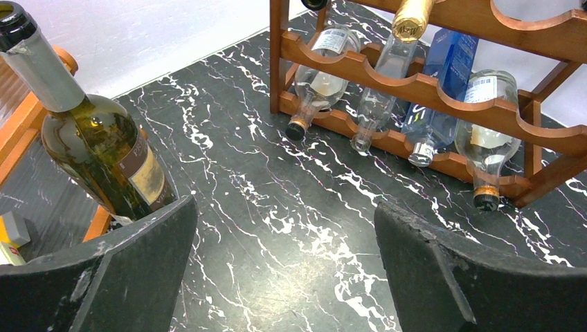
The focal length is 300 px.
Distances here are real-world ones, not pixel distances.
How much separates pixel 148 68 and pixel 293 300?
486mm

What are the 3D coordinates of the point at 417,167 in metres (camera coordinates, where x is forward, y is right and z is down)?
(0.484, 0.209, -0.003)

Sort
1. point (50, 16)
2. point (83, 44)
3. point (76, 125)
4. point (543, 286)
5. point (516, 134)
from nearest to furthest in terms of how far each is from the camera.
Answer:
point (543, 286), point (76, 125), point (516, 134), point (50, 16), point (83, 44)

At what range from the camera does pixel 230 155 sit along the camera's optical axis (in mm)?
479

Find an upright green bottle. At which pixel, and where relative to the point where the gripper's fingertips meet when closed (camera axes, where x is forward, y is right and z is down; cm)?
[104,152], offset (10.7, -15.6, -3.2)

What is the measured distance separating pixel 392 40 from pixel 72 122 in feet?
1.732

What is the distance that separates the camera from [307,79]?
557 mm

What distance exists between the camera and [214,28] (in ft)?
1.999

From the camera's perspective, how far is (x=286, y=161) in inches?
18.84

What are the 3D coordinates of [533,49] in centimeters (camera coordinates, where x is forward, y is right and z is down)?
(29.4, 24.4, -11.9)

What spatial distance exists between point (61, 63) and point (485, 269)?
10.57 inches

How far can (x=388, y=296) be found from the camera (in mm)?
375

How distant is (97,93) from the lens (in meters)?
0.532

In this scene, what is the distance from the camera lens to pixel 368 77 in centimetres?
40.1

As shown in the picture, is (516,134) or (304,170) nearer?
(516,134)

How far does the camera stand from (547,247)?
1.373 feet

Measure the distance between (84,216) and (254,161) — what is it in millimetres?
251

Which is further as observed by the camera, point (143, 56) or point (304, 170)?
point (143, 56)
